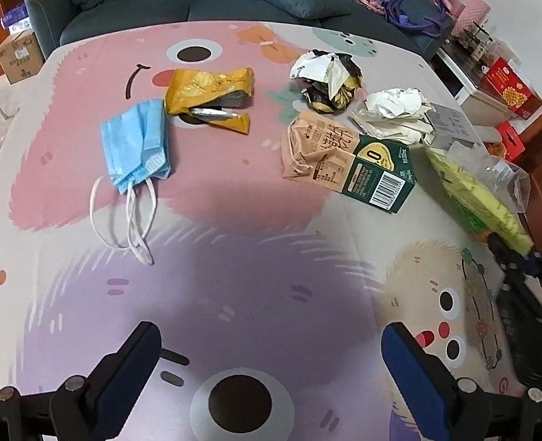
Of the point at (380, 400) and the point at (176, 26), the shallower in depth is the point at (380, 400).
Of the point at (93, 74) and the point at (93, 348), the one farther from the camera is the point at (93, 74).
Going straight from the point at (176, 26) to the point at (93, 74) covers 144 mm.
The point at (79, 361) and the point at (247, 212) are 160 mm apart.
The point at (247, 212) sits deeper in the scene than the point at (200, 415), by 67 mm.
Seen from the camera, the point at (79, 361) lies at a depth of 135 mm.
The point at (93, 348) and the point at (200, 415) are 82 mm apart.
